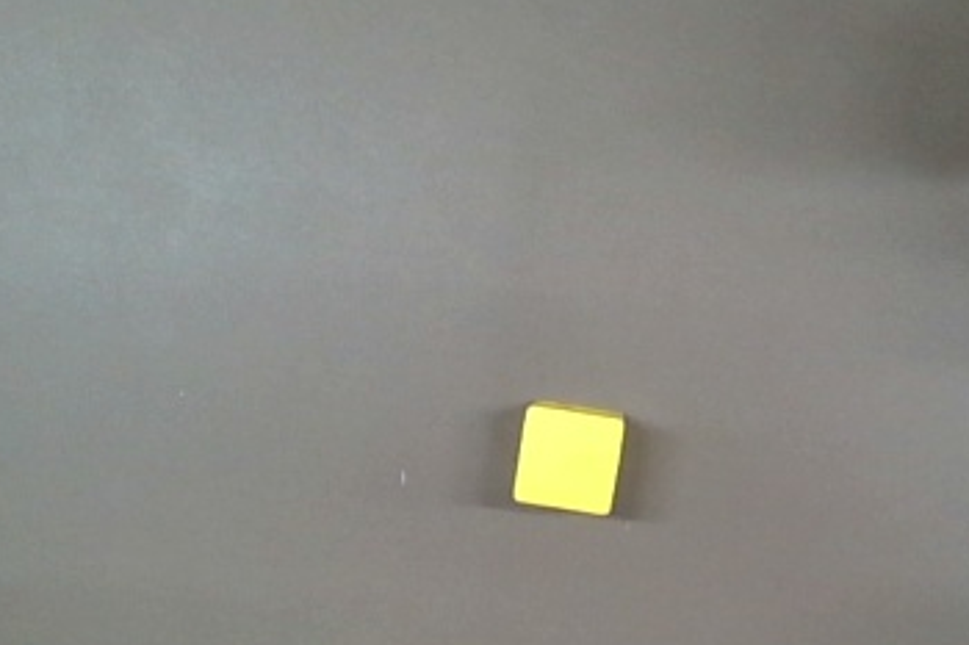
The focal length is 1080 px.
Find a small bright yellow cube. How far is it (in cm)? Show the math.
Pixel: (571, 447)
Endpoints: (561, 507), (577, 409)
Size in the image = sqrt((577 - 561)^2 + (507 - 409)^2) = 99 px
Physical size ≈ 5.0 cm
Distance = focal length * physical size / size in the image = 1080 * 5.0 / 99 = 54.5 cm
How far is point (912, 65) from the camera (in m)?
0.562
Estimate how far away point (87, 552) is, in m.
0.602
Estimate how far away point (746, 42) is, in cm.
56.3
